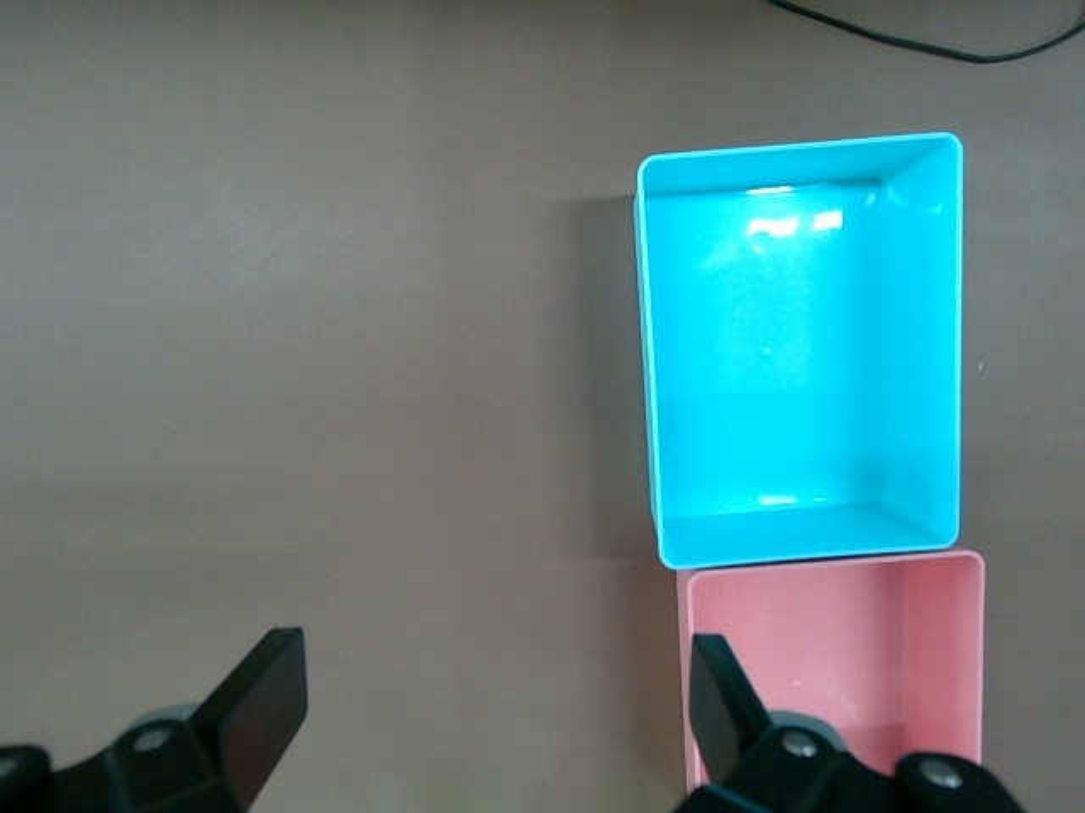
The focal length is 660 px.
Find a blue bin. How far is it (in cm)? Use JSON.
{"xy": [801, 263], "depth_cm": 58.8}
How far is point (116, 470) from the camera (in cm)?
61.7
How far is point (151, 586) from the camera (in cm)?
63.1
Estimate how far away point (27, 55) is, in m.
0.57
